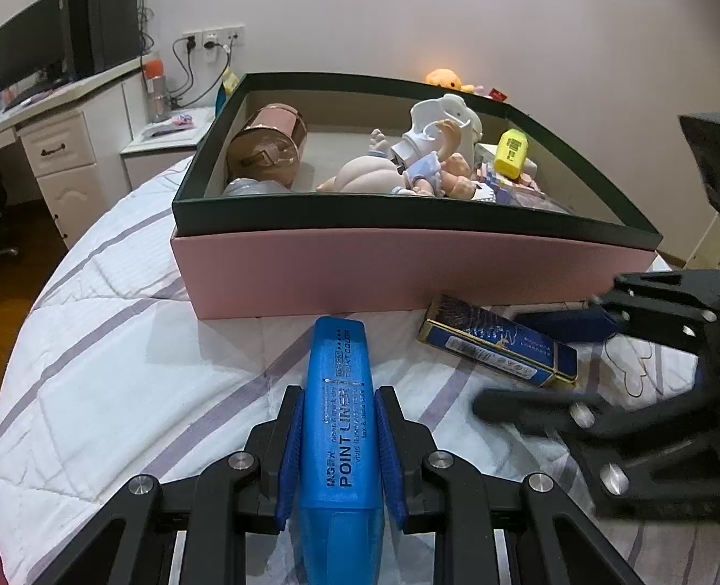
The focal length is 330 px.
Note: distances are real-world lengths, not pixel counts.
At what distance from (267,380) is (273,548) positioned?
0.06 meters

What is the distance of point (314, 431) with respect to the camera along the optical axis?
0.10 m

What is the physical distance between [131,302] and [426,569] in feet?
0.53

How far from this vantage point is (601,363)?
0.15 m

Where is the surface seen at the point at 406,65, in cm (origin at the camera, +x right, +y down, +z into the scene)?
(19.6, -87.6, 107.0)

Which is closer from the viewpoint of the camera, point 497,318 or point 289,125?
point 497,318

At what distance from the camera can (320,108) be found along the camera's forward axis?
278 millimetres

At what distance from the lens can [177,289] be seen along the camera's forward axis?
0.14 metres

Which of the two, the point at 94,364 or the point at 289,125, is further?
the point at 289,125

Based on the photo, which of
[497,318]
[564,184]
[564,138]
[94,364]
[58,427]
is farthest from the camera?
[564,138]

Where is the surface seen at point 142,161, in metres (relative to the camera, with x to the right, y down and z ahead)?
(-0.704, -0.446, 0.874)

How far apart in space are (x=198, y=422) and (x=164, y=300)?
0.06m

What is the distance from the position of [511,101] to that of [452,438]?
1.51m

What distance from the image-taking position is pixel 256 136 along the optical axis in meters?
0.17

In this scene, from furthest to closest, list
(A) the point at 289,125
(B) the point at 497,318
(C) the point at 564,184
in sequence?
(C) the point at 564,184 → (A) the point at 289,125 → (B) the point at 497,318

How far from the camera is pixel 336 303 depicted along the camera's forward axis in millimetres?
140

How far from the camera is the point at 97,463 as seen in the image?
0.08 m

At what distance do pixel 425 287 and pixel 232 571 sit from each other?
12.5 centimetres

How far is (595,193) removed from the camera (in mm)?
211

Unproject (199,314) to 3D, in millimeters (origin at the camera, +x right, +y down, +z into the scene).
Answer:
(-67, 9, 129)

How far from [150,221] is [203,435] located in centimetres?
14.0

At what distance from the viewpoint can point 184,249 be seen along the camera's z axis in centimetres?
10.6

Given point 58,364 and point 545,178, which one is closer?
point 58,364
